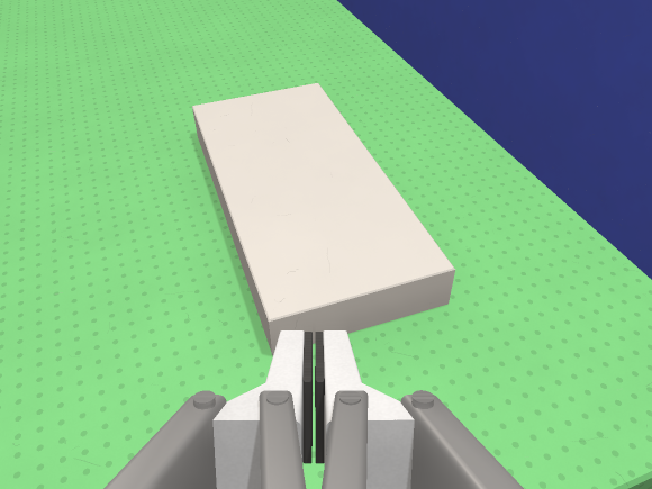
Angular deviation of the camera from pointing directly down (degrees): 46 degrees
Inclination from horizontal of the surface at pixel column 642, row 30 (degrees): 90 degrees
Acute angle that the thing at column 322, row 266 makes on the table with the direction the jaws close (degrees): 71 degrees
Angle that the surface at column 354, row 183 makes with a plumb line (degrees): 90 degrees
